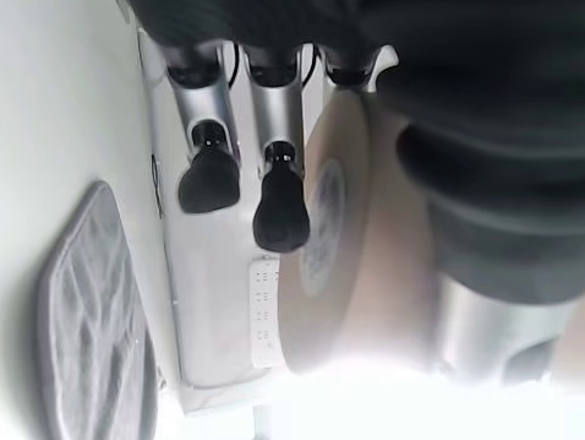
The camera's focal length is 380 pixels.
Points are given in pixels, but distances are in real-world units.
distance from the point at (x=235, y=26) to the point at (x=425, y=278)? Roughly is fine. 67 millimetres
Of the point at (x=212, y=106) and the point at (x=425, y=278), which lies nearer to the camera? the point at (x=425, y=278)
At what distance from the camera does the point at (x=484, y=373) appear? Roughly is fine. 81 millimetres
At what distance from the camera does the point at (x=235, y=26) appear? Roughly is fine. 78 millimetres
Between the point at (x=428, y=167) and the point at (x=332, y=42), what's the distance? Roughly is fine. 32 millimetres
Measure the straight-line distance from the point at (x=484, y=373) to the point at (x=290, y=391). Roughly is fine. 764 millimetres
The point at (x=428, y=167) — depth? Roughly is fine. 65 millimetres
